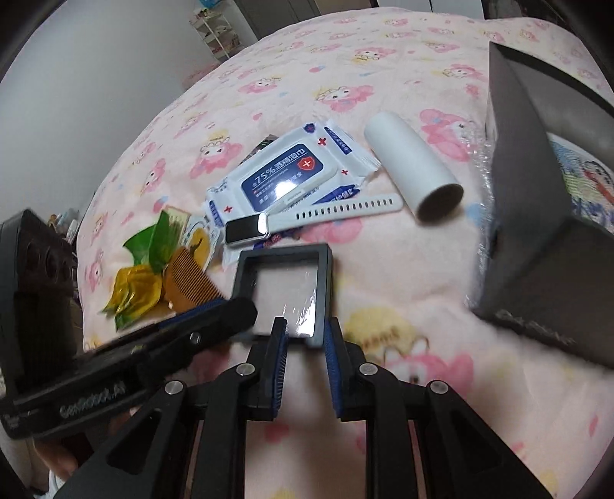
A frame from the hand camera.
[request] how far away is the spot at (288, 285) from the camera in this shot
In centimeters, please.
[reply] Roughly 16.1 cm from the viewpoint.
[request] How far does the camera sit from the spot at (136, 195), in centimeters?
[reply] The spot at (136, 195) sits about 34.3 cm away.
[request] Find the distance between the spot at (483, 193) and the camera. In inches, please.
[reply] 5.5 in from the camera.
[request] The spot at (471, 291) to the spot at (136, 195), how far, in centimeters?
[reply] roughly 49.1 cm
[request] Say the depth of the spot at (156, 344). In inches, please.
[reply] About 3.1 in from the camera.
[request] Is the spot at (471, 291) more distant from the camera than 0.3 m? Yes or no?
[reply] No.
